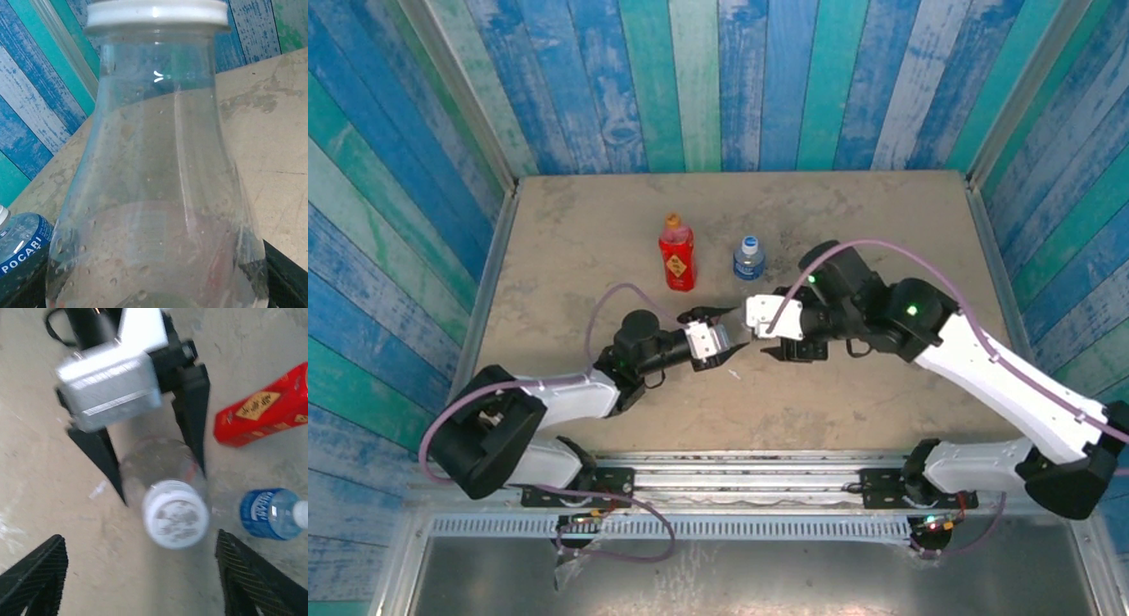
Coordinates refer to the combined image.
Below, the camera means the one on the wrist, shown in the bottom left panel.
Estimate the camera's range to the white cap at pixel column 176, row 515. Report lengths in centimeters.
About 11.6 centimeters
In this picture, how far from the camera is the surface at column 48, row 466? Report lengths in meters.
About 0.323 meters
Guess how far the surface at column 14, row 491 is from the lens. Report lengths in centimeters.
About 30.2 centimeters
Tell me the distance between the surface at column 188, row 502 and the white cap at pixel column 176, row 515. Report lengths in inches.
About 0.3 inches
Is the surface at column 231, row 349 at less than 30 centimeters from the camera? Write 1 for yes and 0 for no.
0
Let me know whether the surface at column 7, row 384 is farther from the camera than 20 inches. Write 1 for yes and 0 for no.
0
